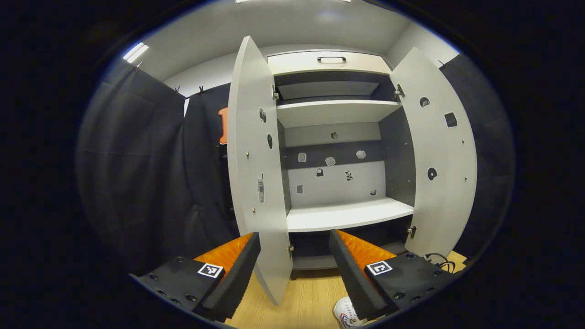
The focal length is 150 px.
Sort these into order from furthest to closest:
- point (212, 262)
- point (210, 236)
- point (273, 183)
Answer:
1. point (210, 236)
2. point (273, 183)
3. point (212, 262)

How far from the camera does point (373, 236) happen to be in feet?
1.88

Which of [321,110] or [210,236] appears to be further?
[210,236]

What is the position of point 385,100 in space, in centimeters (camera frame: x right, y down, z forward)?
(44.8, -36.2, 53.1)

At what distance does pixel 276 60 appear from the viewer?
489 mm

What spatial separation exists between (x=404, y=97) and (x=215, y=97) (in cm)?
120.1

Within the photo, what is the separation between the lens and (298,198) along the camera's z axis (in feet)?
2.37

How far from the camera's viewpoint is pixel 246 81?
0.745 ft

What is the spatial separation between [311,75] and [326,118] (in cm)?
23.3

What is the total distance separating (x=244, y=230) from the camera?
7.40 inches

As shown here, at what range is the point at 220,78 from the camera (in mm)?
1036

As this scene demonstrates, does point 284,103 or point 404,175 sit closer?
point 404,175

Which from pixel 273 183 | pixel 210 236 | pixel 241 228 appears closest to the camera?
pixel 241 228

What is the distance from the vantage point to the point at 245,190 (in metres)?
0.21

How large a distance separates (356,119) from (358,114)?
83 millimetres

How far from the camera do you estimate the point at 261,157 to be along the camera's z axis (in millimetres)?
291

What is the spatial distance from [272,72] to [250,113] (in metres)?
0.41

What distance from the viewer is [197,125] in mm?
900

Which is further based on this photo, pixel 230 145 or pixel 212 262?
pixel 230 145

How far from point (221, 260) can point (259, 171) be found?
0.660ft

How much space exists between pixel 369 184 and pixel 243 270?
74.3cm

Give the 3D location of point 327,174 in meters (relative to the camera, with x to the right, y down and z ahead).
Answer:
(0.172, 0.044, 0.706)

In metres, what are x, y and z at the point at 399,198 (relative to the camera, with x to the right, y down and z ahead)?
(0.483, 0.165, 0.519)
